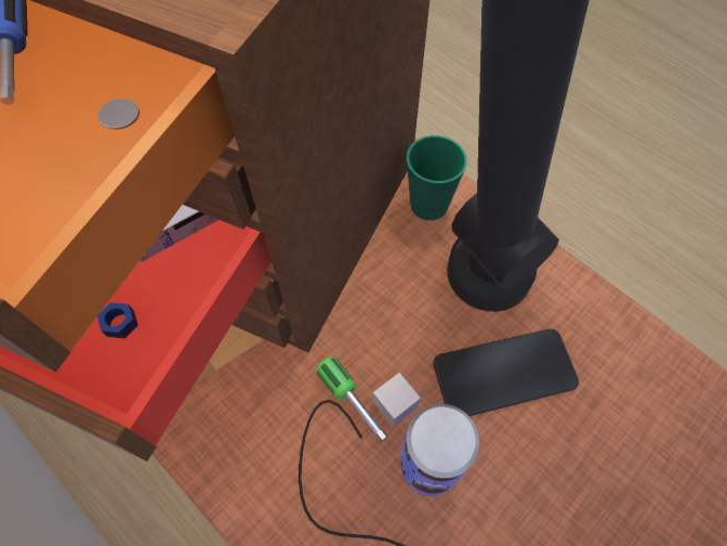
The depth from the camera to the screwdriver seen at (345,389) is 636 mm.
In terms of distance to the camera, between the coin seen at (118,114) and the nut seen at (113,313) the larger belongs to the nut.
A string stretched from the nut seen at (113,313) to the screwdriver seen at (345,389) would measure 253 mm.
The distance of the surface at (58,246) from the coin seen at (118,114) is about 140 mm.
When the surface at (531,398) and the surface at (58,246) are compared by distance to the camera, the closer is the surface at (58,246).
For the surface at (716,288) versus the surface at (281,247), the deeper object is the surface at (716,288).
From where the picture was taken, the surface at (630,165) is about 1751 mm away.
